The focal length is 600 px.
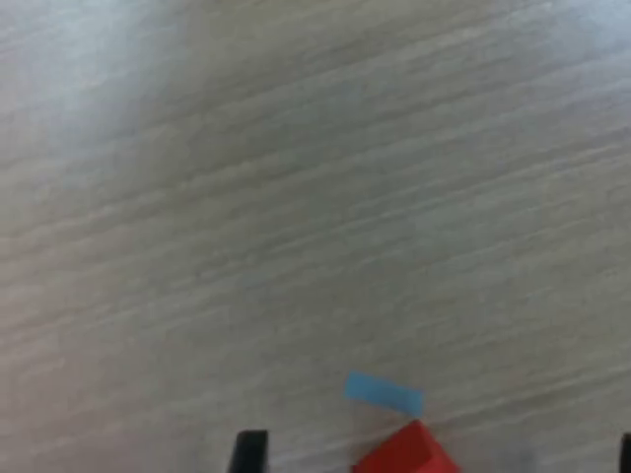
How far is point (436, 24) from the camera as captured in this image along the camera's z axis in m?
0.165

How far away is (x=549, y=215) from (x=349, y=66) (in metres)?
0.070

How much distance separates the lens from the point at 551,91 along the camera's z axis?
0.547 ft

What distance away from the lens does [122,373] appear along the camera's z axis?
17.5 cm

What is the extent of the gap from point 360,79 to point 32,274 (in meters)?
0.107

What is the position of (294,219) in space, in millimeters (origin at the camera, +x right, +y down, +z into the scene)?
(-6, -5, 171)

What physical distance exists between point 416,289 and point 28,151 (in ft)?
0.379

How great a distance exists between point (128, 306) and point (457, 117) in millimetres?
107

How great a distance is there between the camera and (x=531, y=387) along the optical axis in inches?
6.89

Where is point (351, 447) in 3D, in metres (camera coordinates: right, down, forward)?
(0.011, 0.061, 0.177)

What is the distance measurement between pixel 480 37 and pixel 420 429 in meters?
0.109

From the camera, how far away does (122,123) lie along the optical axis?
16.8 cm

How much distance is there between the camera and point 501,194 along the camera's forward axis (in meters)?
0.170

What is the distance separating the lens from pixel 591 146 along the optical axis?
168mm

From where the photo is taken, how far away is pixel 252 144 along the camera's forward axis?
0.169 m

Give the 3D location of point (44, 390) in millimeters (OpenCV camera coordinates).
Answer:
(-78, 44, 176)

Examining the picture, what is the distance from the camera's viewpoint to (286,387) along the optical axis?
0.575 feet
